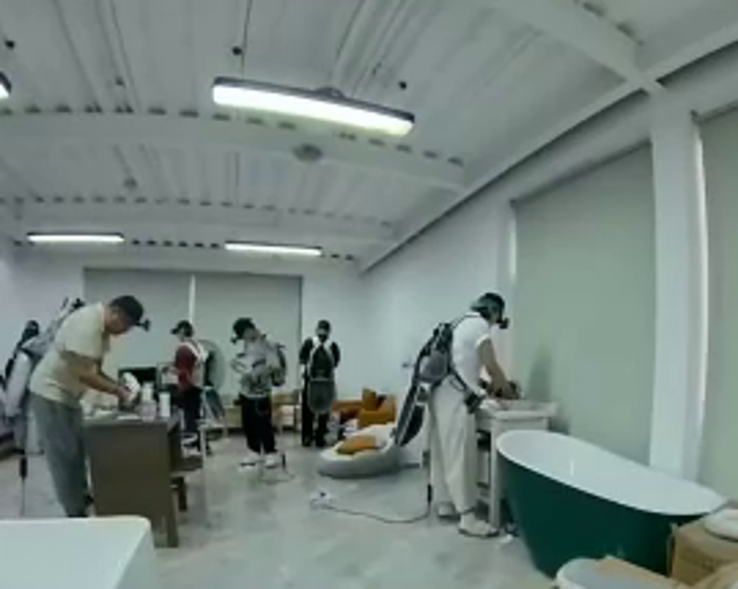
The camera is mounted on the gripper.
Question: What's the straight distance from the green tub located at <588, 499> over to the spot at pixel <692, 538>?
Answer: 0.54m

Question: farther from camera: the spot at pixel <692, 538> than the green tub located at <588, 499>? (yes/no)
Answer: no

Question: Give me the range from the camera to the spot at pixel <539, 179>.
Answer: 3.15m

